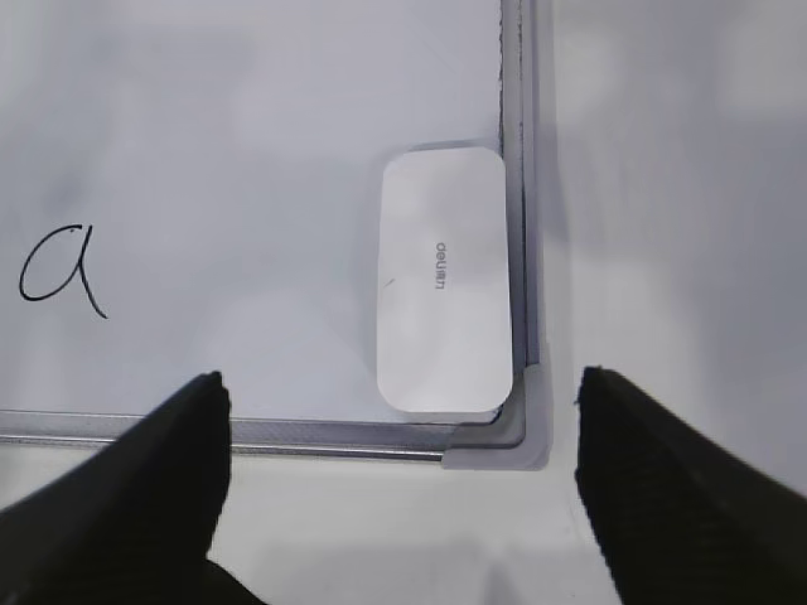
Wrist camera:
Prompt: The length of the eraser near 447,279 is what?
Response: Somewhere around 14 centimetres.

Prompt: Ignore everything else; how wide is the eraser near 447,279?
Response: It's about 7 centimetres across.

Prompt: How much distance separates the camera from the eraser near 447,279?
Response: Somewhere near 32 centimetres.

